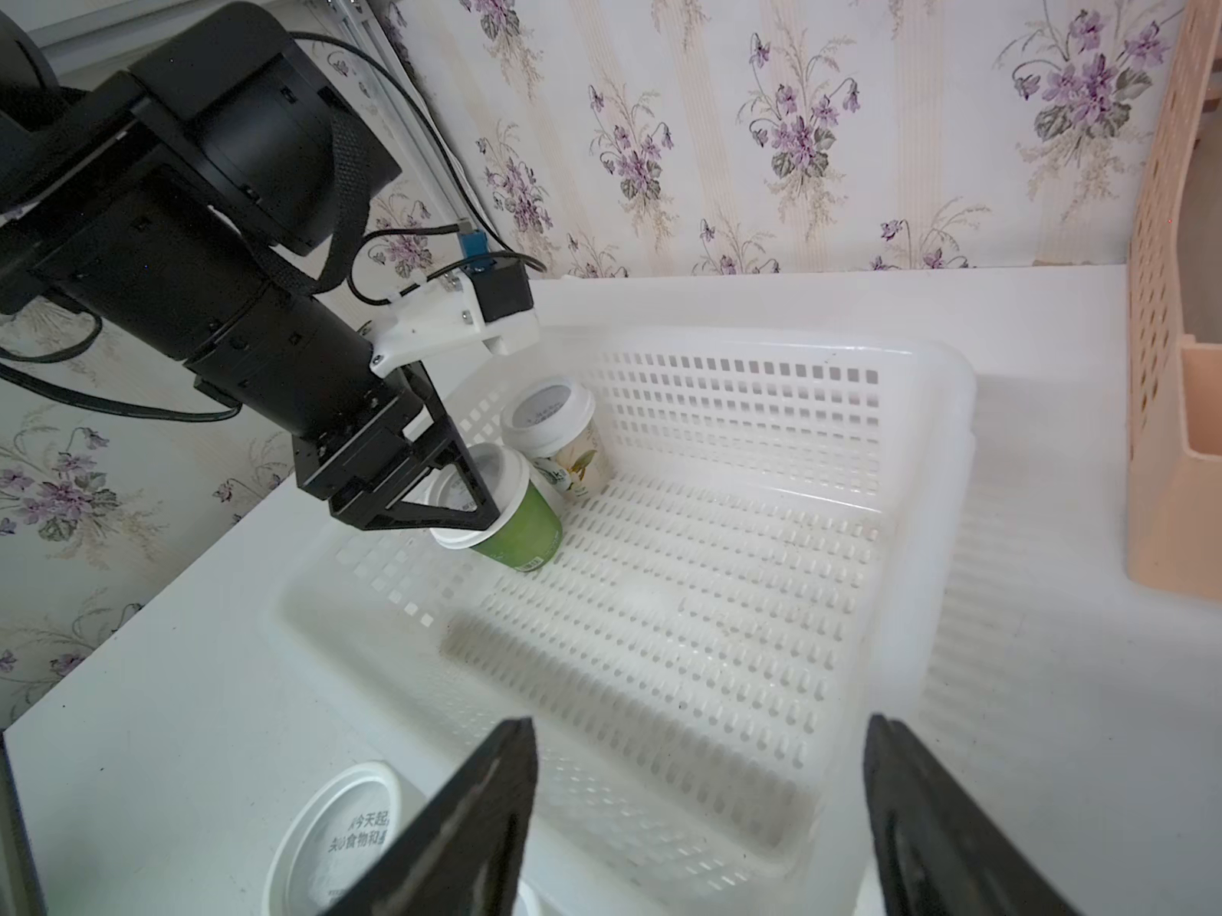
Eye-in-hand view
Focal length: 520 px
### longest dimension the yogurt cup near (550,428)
about 9.3 cm

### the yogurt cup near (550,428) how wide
about 6.2 cm

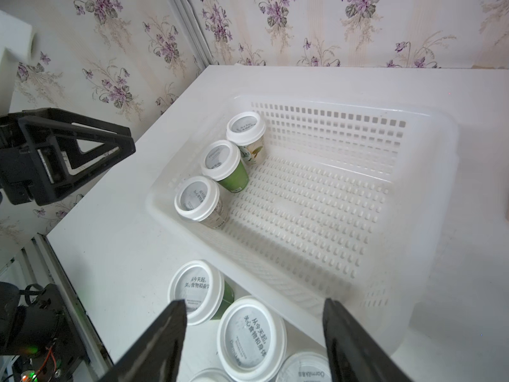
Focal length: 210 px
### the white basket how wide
about 35.7 cm

